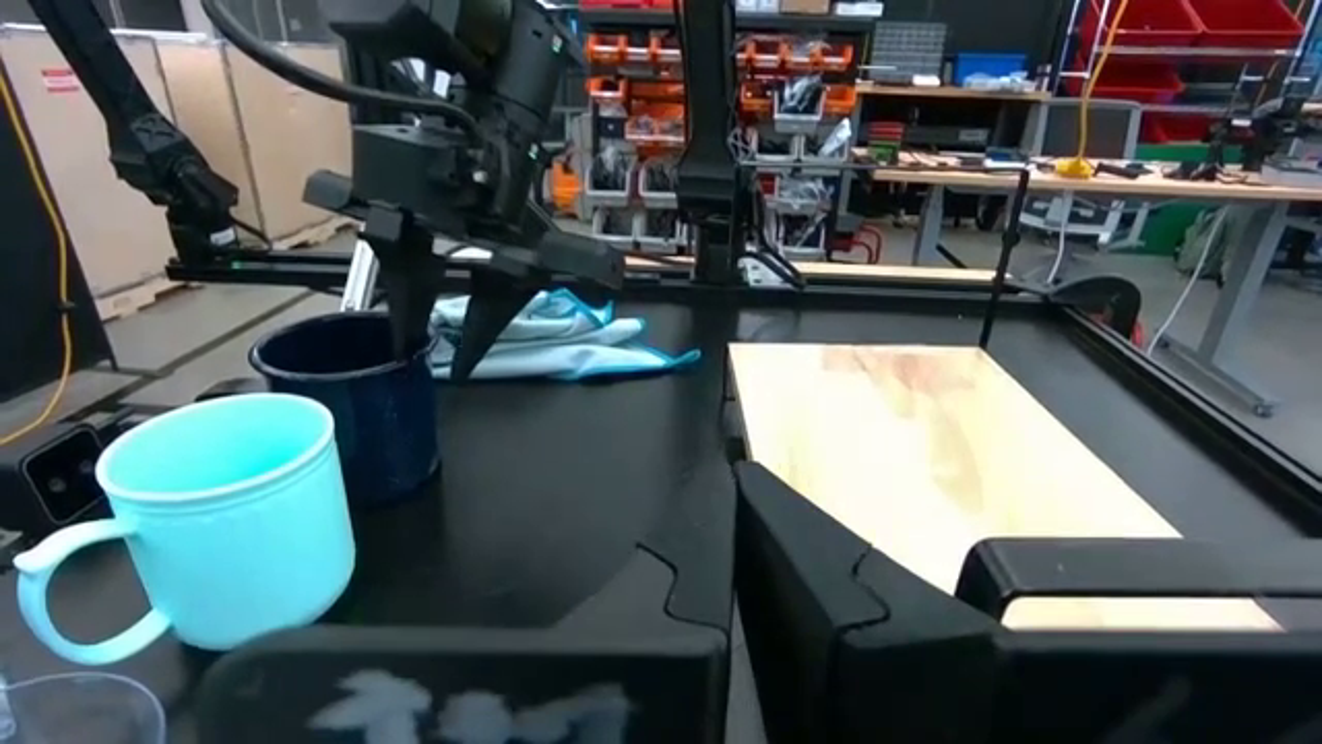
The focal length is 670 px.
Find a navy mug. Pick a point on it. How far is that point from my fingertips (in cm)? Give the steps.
Where the fingertips would meet: pixel (729, 491), depth ≈ 10.9 cm
Navy mug: pixel (337, 381), depth ≈ 34.8 cm
Ahead = object depth - fingertip depth = 34.8 - 10.9 = 23.9 cm
Right of the fingertips ≈ -18.0 cm
Down from the fingertips ≈ -1.6 cm
Distance = sqrt(ahead^2 + right^2 + down^2) = sqrt(23.9^2 + (-18.0)^2 + (-1.6)^2) = 30.0 cm
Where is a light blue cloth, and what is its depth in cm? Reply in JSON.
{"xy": [567, 342], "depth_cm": 57.2}
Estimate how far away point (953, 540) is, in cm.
30.7
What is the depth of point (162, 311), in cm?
310.5
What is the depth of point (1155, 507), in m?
0.42
